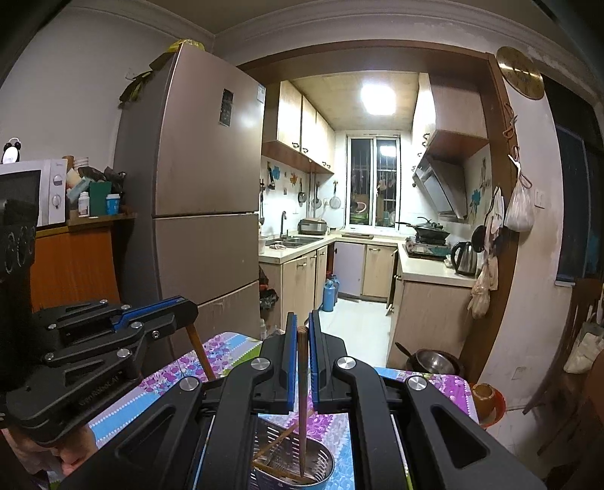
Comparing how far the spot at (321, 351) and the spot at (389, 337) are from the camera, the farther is the spot at (389, 337).
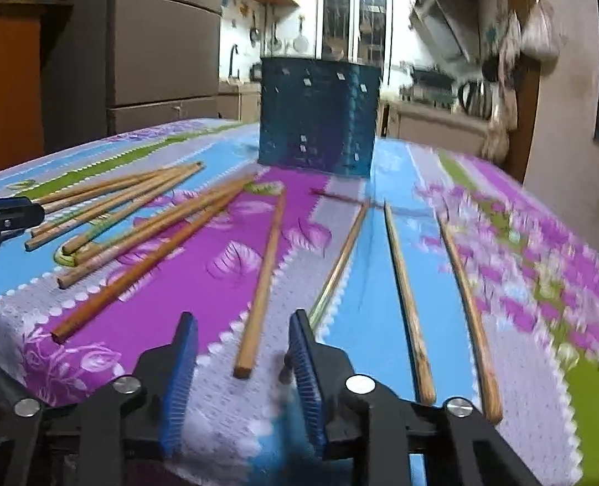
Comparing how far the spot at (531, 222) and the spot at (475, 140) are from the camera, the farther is the spot at (475, 140).
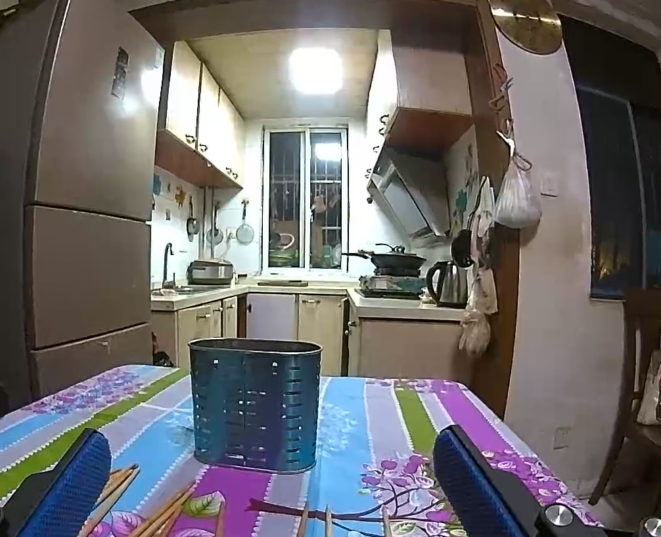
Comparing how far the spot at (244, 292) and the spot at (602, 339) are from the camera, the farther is the spot at (244, 292).
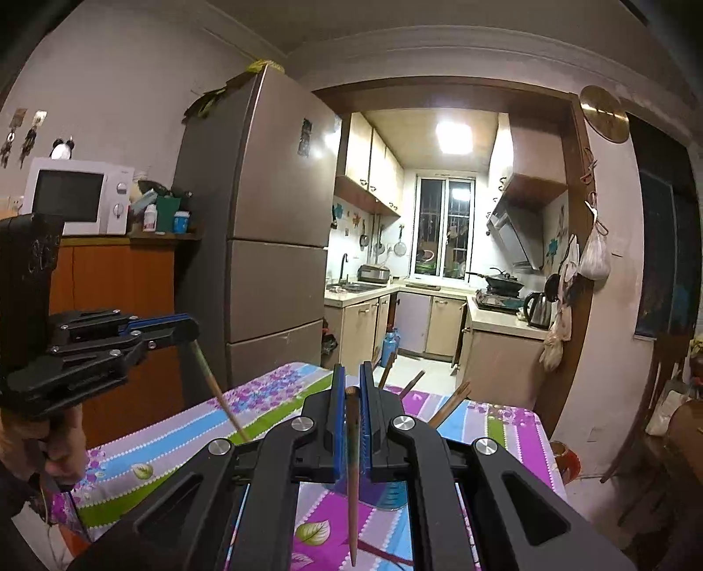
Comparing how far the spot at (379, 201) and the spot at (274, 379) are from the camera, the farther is the spot at (379, 201).
